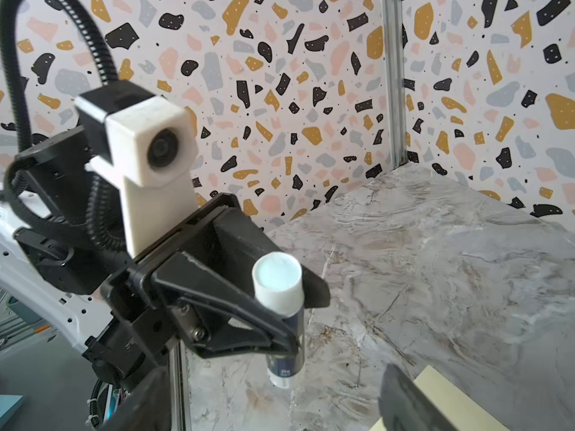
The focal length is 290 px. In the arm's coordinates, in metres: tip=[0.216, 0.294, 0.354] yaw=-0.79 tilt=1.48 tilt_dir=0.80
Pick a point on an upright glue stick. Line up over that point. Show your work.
Upright glue stick: pixel (278, 282)
Where the gripper would land: below the picture
Gap right in the picture ≈ 0.003 m
Gap up in the picture ≈ 0.042 m
Picture right, in the arm's axes = (cos(yaw), sin(yaw)) = (cos(-0.79), sin(-0.79)) = (0.704, -0.710)
Picture up, in the arm's axes = (-sin(yaw), cos(yaw)) = (0.710, 0.704)
Move = gap right × picture right + gap up × picture up = 0.003 × (0.704, -0.710) + 0.042 × (0.710, 0.704) = (0.032, 0.027) m
Goal = tip + move = (0.216, 0.294) + (0.032, 0.027) = (0.248, 0.321) m
Length of the move = √(0.032² + 0.027²) = 0.042 m
Lined up to begin with (within 0.02 m)? 0.042 ≥ 0.02, so no
